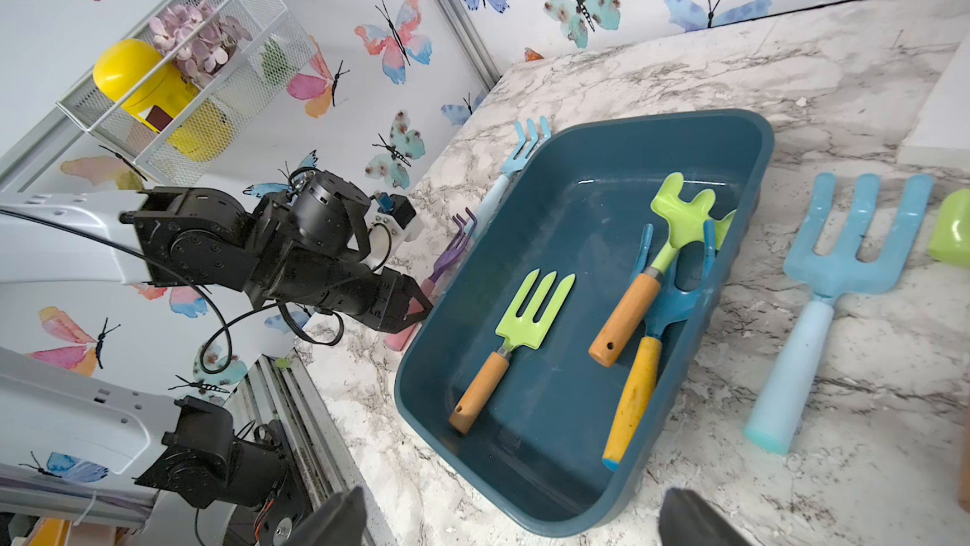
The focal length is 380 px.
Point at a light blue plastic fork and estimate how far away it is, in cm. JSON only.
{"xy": [836, 274], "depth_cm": 27.1}
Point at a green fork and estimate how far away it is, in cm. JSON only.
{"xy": [523, 333], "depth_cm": 39.5}
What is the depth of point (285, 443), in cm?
52.6
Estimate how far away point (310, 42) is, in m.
0.53
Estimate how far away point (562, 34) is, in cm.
67.1
